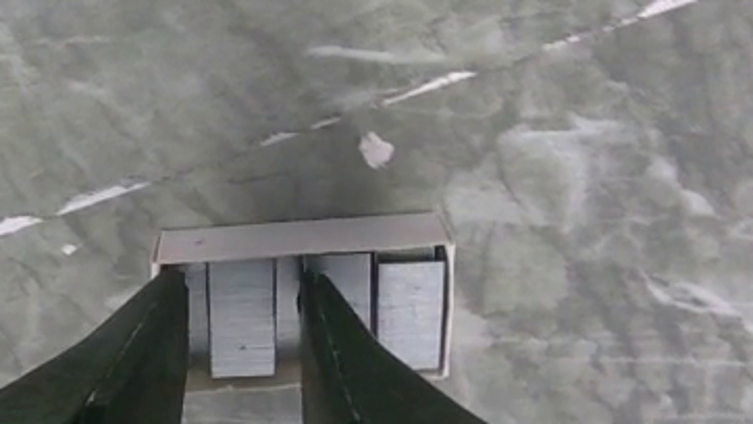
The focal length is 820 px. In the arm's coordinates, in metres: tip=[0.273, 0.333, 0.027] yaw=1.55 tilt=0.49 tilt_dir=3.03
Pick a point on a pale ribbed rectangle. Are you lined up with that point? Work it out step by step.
Pale ribbed rectangle: at (242, 285)
Where the gripper would land: (239, 294)
Error right in the picture ≈ 0.001 m
Error up in the picture ≈ 0.002 m
Picture right, in the arm's axes = (cos(yaw), sin(yaw)) = (cos(1.55), sin(1.55)) = (0.021, 1.000)
Picture up, in the arm's axes = (-sin(yaw), cos(yaw)) = (-1.000, 0.021)
Move = error right * picture right + error up * picture up = 0.001 * (0.021, 1.000) + 0.002 * (-1.000, 0.021) = (-0.002, 0.001) m
Goal = tip + move = (0.273, 0.333) + (-0.002, 0.001) = (0.271, 0.334) m
Length of the move = sqrt((-0.002)^2 + 0.001^2) = 0.002 m
Lined up (within 0.02 m)? 0.002 < 0.02, so yes
